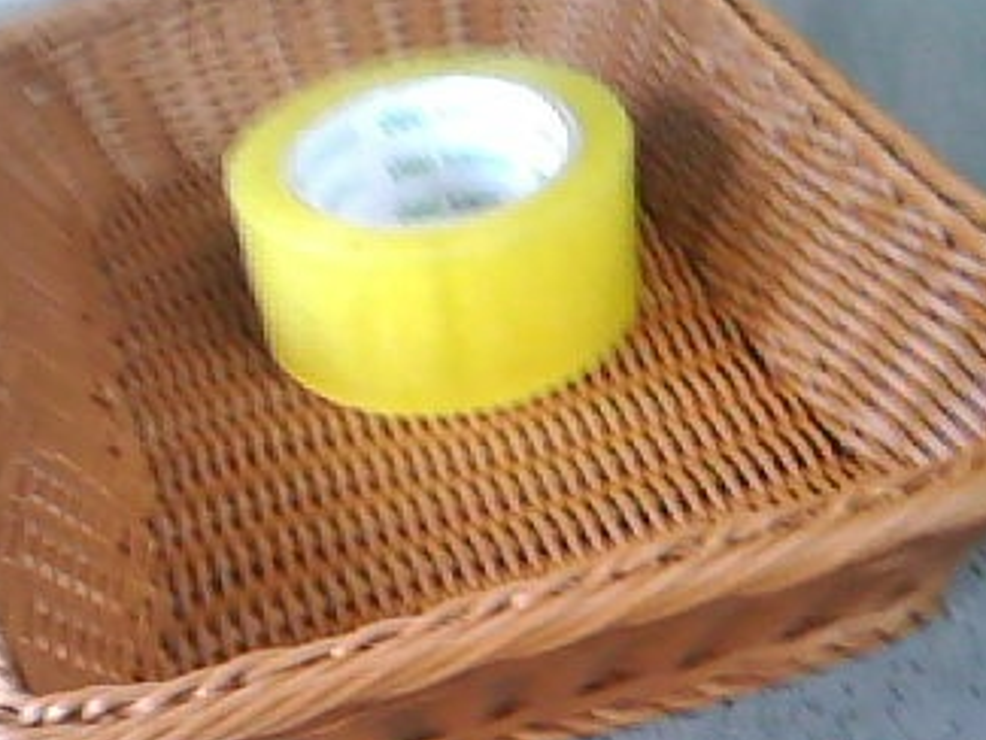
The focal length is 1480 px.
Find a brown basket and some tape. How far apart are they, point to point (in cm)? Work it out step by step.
Brown basket: pixel (222, 592), depth ~ 35.4 cm
Tape: pixel (520, 286), depth ~ 37.2 cm
Gap across the image ~ 10.4 cm
Depth gap = 37.2 - 35.4 = 1.8 cm
Total distance = sqrt(gap across the image**2 + depth gap**2) = sqrt(10.4**2 + 1.8**2) = 10.6 cm
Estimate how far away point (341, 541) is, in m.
0.361
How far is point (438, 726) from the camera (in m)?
0.292
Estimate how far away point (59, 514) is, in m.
0.337
